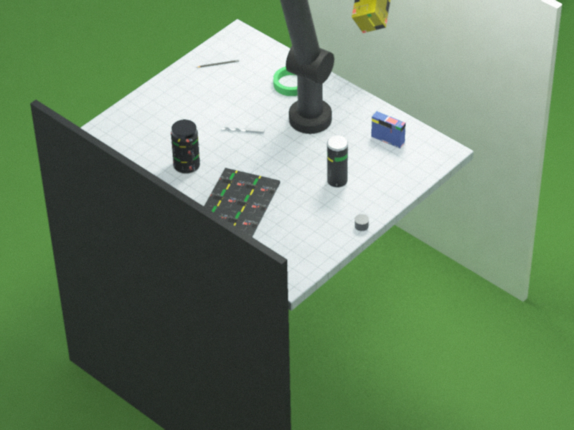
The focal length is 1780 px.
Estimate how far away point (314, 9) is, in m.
5.185
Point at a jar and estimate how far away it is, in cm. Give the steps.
Location: (185, 146)
Endpoints: (183, 119), (187, 173)
Span in pixels = sqrt((187 - 183)^2 + (173 - 119)^2) = 54 px
True span ≈ 14.2 cm
Distance from the camera = focal length * true span / span in pixels = 1780 * 14.2 / 54 = 468.1 cm
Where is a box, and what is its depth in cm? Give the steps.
Location: (388, 129)
Endpoints: (371, 122), (405, 136)
Span in pixels = sqrt((405 - 371)^2 + (136 - 122)^2) = 37 px
True span ≈ 9.6 cm
Distance from the camera = focal length * true span / span in pixels = 1780 * 9.6 / 37 = 461.8 cm
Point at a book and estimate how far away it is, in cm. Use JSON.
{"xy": [242, 198], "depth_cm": 441.2}
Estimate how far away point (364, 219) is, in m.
4.334
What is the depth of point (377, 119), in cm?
452.7
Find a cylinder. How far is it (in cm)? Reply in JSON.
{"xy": [361, 222], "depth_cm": 432.7}
